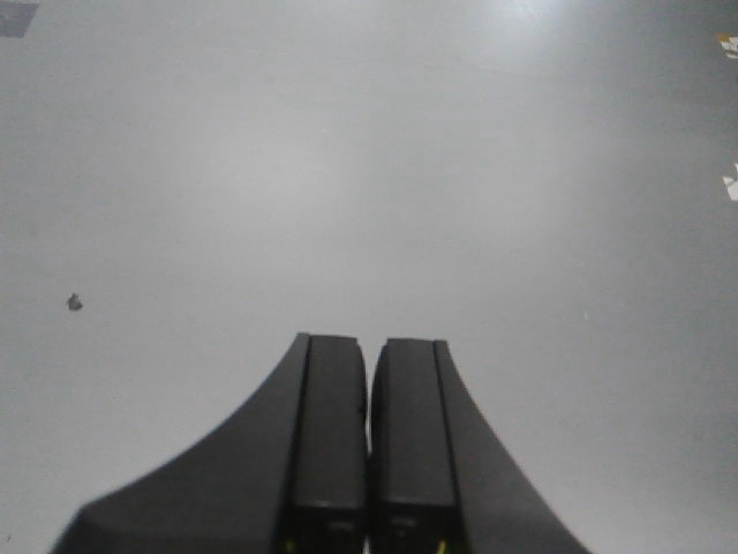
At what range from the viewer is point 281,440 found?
0.077 metres

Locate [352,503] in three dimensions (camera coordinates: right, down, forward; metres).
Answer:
(0.000, 0.031, 0.071)

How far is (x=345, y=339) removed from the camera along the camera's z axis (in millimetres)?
106

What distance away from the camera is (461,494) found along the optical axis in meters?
0.069

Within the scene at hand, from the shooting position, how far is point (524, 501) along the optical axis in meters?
0.069

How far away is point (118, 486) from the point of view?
35.85 inches

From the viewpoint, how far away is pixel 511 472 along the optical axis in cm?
7.5

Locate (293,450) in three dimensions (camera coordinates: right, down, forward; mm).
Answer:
(-8, 27, 77)

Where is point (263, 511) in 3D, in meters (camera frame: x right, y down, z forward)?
(-0.010, 0.028, 0.061)

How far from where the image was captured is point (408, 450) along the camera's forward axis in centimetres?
7.9

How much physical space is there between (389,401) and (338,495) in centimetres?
2.0

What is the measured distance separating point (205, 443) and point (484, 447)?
0.038 metres

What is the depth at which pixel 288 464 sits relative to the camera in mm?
72

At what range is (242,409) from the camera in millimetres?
86

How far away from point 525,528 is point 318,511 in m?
0.024
